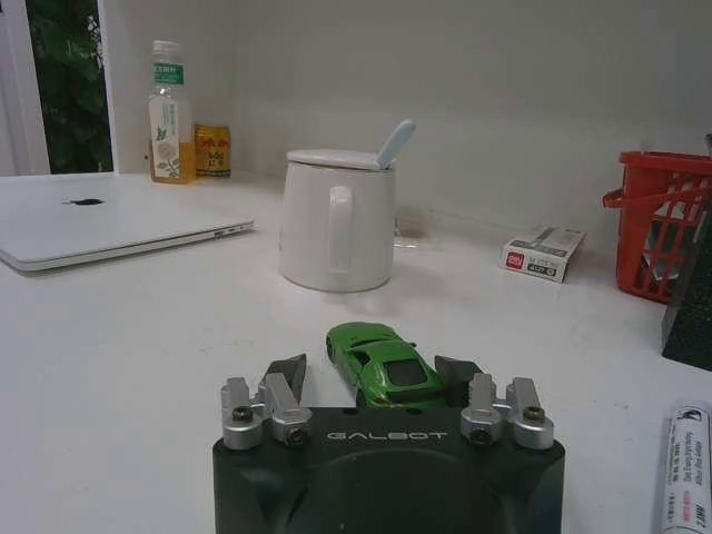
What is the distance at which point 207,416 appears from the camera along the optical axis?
0.19 meters

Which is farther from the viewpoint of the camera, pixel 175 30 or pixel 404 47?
pixel 175 30

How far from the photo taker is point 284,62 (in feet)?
2.51

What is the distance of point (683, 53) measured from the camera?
43.7cm

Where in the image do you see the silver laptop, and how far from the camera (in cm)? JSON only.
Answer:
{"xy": [100, 217], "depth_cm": 42.2}

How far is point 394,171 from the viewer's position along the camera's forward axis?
12.81 inches

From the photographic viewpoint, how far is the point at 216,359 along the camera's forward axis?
228 mm

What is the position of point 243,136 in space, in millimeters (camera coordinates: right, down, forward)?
(-215, -269, 868)

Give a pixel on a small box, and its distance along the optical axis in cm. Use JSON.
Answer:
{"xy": [542, 251], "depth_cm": 39.6}

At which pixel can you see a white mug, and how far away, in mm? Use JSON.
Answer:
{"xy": [337, 219], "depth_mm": 278}

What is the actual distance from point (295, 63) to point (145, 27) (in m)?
0.24

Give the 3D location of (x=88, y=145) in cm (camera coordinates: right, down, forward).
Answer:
(-136.8, -65.6, 225.3)

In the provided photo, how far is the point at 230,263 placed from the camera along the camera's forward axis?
364 millimetres

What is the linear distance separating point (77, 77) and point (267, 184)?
199.0cm

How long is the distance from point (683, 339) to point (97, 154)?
264.8 centimetres

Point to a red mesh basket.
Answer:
[664,240]

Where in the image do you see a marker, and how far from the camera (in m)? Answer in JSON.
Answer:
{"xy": [683, 468], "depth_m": 0.166}

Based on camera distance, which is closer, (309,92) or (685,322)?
(685,322)

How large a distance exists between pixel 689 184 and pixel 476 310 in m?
0.18

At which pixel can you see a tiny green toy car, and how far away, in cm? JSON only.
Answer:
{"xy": [383, 362], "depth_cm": 19.4}

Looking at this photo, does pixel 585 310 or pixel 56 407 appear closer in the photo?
pixel 56 407

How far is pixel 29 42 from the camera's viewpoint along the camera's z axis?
76.19 inches

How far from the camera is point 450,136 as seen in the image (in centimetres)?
60.6
